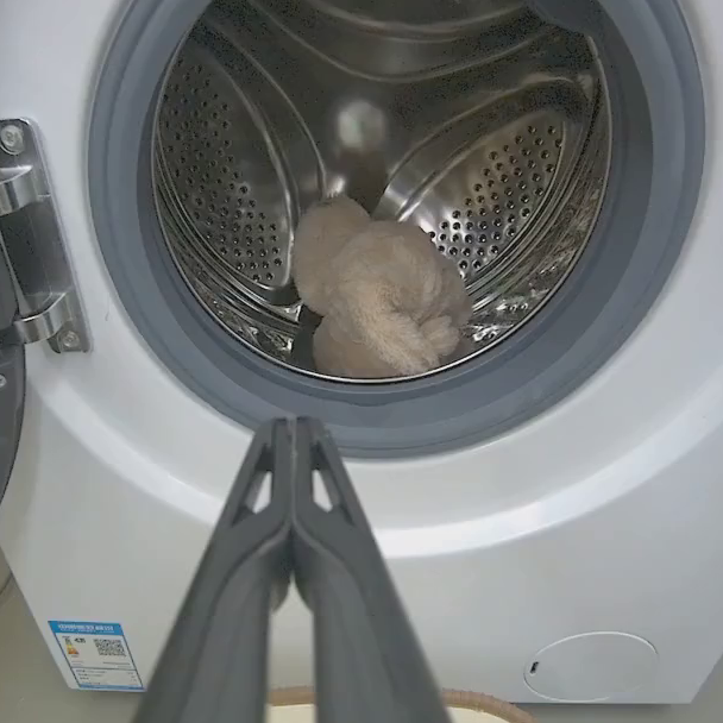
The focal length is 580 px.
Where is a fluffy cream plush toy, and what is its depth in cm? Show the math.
Location: (375, 277)
Edge pixels: (305, 304), (454, 265)
Span in pixels = sqrt((454 - 305)^2 + (304 - 265)^2) = 154 px
Physical span: about 13.5 cm
Depth = focal length * physical span / span in pixels = 580 * 13.5 / 154 = 50.8 cm
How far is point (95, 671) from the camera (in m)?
0.562
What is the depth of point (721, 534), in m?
0.412
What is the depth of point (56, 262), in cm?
35.0
